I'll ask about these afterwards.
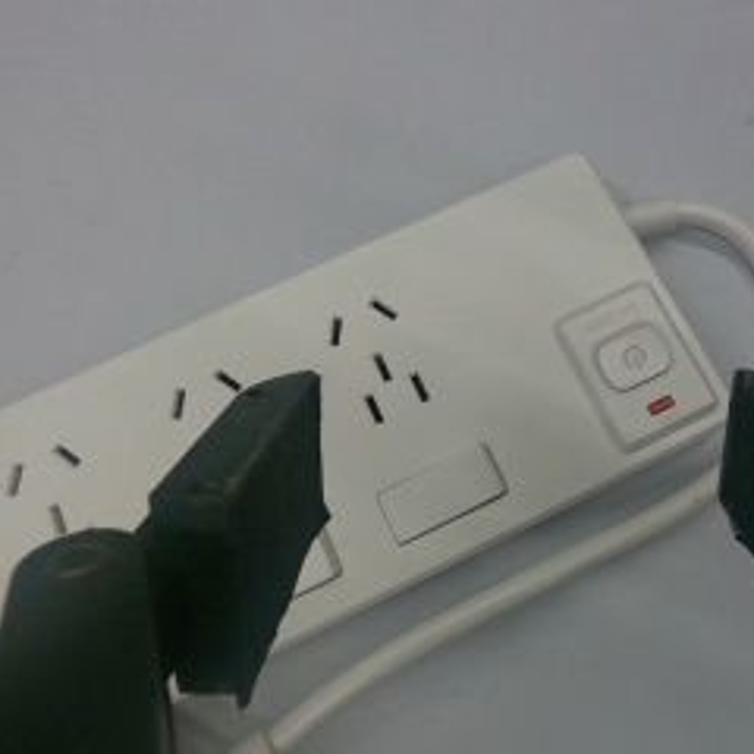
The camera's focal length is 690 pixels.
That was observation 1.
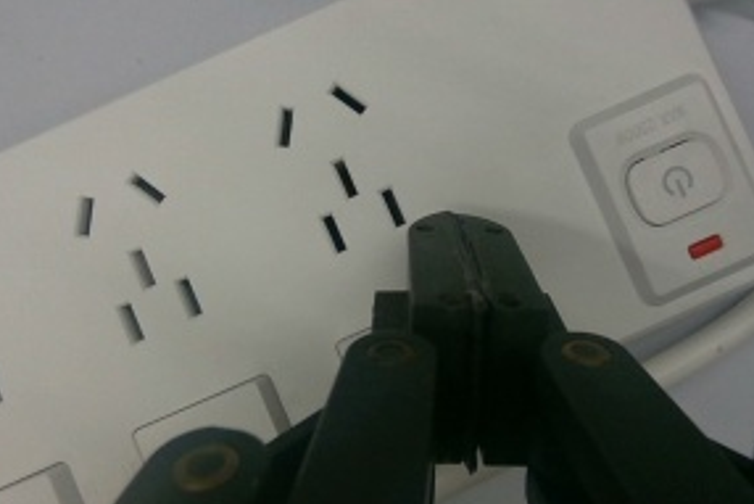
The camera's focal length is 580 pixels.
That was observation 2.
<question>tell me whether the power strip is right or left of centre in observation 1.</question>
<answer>right</answer>
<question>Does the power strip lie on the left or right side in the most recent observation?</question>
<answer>left</answer>
